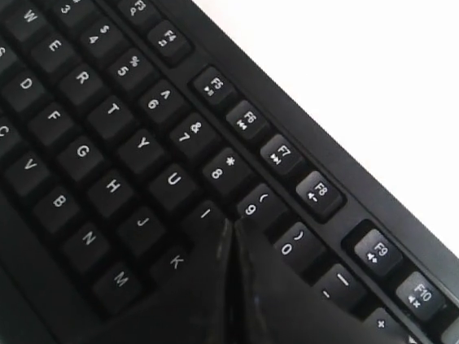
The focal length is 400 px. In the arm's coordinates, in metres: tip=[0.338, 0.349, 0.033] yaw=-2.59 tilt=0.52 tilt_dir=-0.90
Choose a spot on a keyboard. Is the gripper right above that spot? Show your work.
Keyboard: pixel (125, 128)
Spot straight below the gripper: (234, 260)
Gap right in the picture ≈ -0.044 m
Gap up in the picture ≈ 0.049 m
Picture right, in the arm's axes = (cos(yaw), sin(yaw)) = (cos(-2.59), sin(-2.59)) = (-0.852, -0.524)
Picture up, in the arm's axes = (-sin(yaw), cos(yaw)) = (0.524, -0.852)
Move = gap right × picture right + gap up × picture up = -0.044 × (-0.852, -0.524) + 0.049 × (0.524, -0.852) = (0.063, -0.019) m
Target = tip + move = (0.338, 0.349) + (0.063, -0.019) = (0.401, 0.330) m
Length of the move = √(0.063² + (-0.019)²) = 0.066 m
Lined up (within 0.02 m)? 0.066 ≥ 0.02, so no
